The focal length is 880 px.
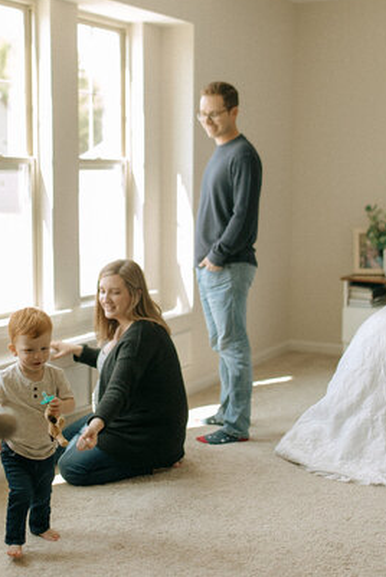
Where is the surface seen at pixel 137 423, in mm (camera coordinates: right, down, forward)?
(-237, 579, 3765)

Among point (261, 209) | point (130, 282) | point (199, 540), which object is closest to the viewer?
point (199, 540)

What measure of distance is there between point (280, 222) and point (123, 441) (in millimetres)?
3074

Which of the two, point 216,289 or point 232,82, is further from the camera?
point 232,82

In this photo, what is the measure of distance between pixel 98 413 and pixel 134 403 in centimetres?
34

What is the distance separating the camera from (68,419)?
14.4ft

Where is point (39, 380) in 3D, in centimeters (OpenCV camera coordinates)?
(-54, 32, 307)

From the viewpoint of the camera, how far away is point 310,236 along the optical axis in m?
6.58

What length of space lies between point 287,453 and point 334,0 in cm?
365

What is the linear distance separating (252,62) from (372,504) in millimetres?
3329

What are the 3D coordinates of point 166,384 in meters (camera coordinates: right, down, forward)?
(-0.12, 0.42, 3.80)

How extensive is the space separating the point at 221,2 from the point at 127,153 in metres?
1.13

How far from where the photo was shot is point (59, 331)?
172 inches

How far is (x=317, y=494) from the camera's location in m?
3.61

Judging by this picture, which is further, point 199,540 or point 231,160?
point 231,160

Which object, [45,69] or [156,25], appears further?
[156,25]

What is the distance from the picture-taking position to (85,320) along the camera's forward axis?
4.53 meters

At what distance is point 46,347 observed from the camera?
3.05 metres

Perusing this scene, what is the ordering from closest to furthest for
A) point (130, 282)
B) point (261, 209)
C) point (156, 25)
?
1. point (130, 282)
2. point (156, 25)
3. point (261, 209)

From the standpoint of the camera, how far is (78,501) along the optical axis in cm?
353

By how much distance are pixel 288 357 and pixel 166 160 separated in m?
1.92

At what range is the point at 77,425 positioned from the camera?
4.03 metres

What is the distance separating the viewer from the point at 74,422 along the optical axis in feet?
13.6
